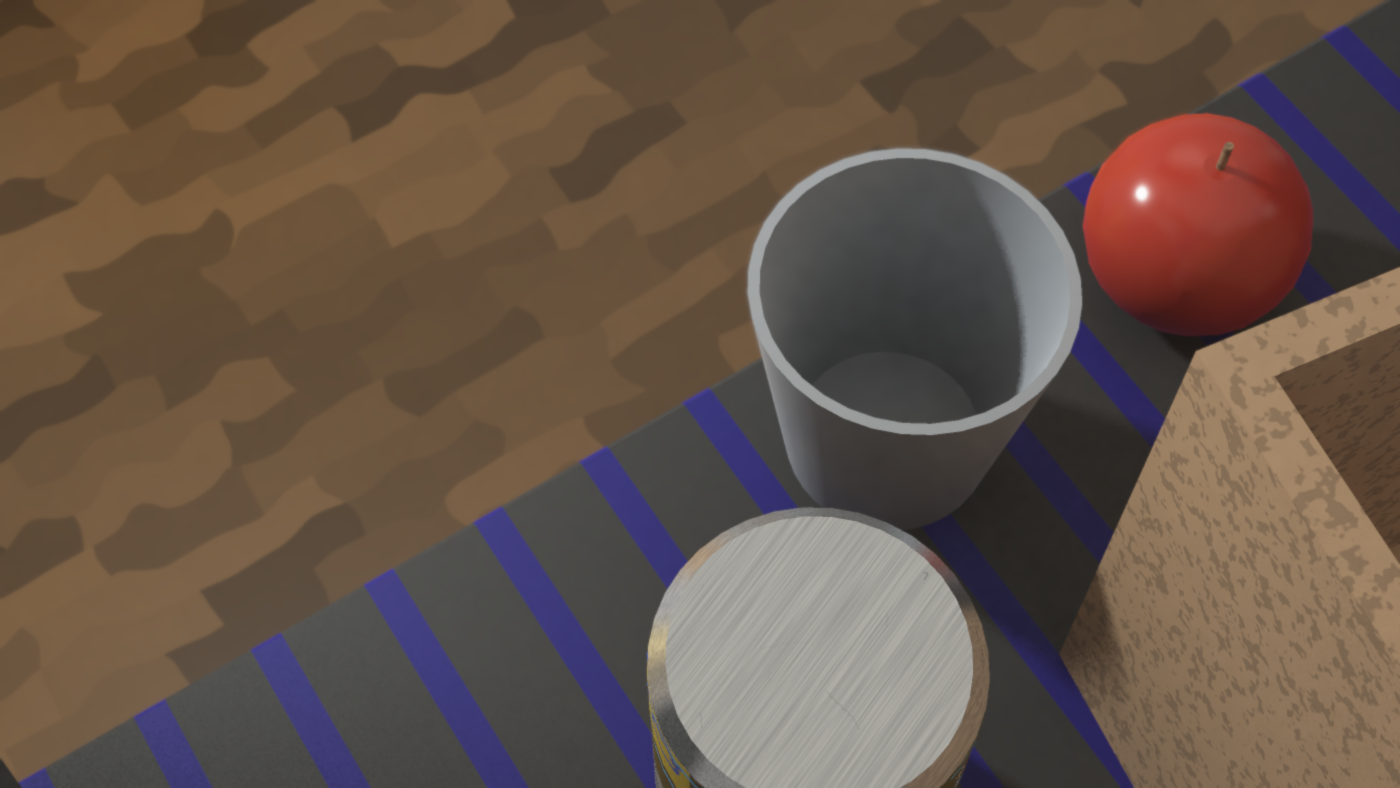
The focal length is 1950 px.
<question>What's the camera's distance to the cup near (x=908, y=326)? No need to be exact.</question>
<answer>22 inches.</answer>
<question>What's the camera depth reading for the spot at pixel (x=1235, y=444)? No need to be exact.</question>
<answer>The spot at pixel (x=1235, y=444) sits about 15 inches away.</answer>
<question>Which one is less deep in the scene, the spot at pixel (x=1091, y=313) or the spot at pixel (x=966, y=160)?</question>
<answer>The spot at pixel (x=966, y=160).</answer>
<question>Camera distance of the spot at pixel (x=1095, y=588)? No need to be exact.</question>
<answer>Around 19 inches.</answer>
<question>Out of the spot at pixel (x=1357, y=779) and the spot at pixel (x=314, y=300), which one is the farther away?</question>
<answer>The spot at pixel (x=314, y=300) is the farther one.</answer>
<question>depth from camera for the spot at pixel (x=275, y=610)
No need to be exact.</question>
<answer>About 58 inches.</answer>
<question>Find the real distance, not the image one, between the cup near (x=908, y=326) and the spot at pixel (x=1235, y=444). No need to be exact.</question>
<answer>Straight line: 7 inches.</answer>
